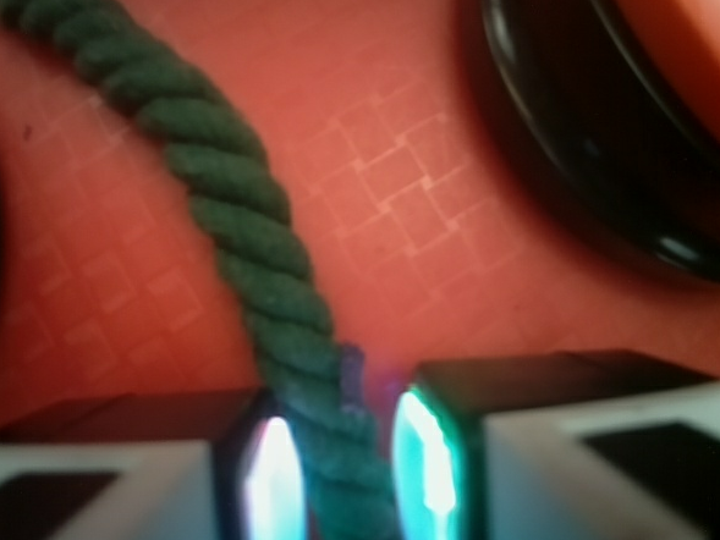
1. Camera distance of the surface at (401,203) in cm?
7.4
2. Estimate the real-world distance between the surface at (363,89) and the surface at (401,203). (Unit: cm)
2.3
3. Could you estimate how far the surface at (455,155) is from the camera in cm?
7.6
4. depth of the surface at (379,138)
(Unit: cm)
7.5
5. is the surface at (592,318) further away than 5cm from cam
True or false?
True
